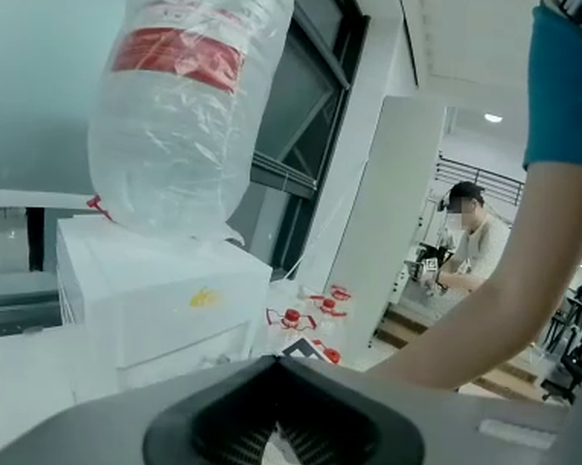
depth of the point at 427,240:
195.0 cm
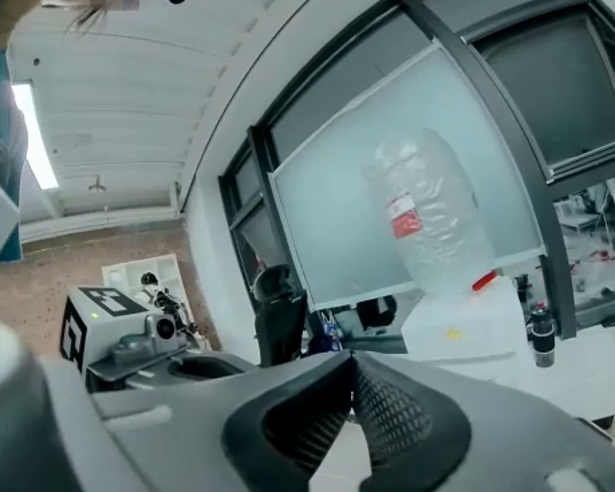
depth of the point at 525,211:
55.0 cm
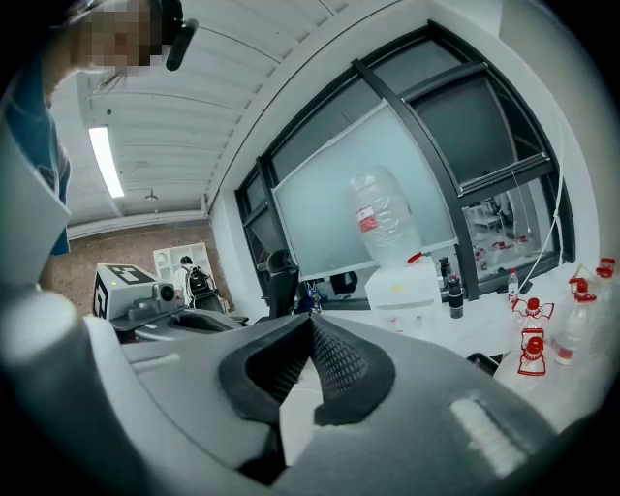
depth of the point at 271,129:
145.6 cm
